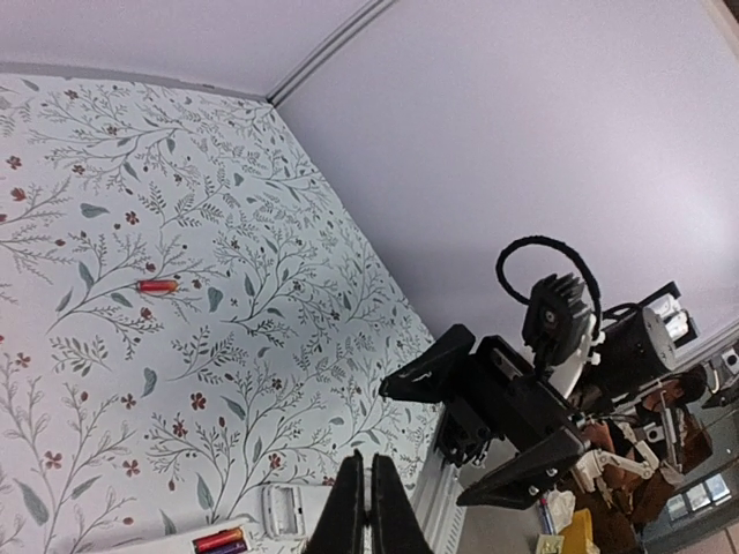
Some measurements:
Check which of the surface at (198, 328) and the surface at (416, 306) is farther from the camera. -> the surface at (416, 306)
How far from the camera would you say the surface at (390, 278) is? A rough figure will do. -> 0.80 meters
How far does the surface at (416, 306) sit from the surface at (238, 392)? A rough figure will do. -> 0.55 meters
How far from the surface at (333, 423) is the surface at (390, 278)? A rough figure will do. -> 0.40 meters
